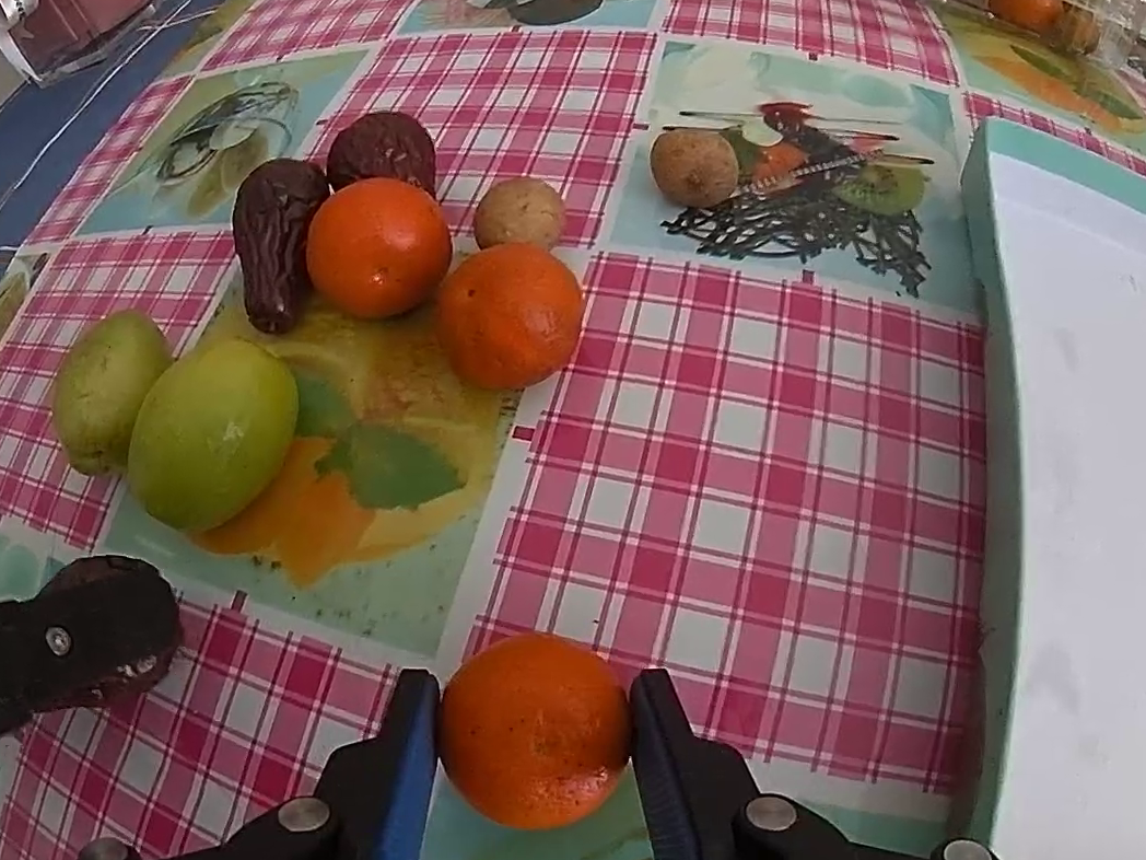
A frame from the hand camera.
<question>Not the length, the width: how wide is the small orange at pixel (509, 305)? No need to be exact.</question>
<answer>3 cm</answer>
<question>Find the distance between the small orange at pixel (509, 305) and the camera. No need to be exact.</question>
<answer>14 cm</answer>
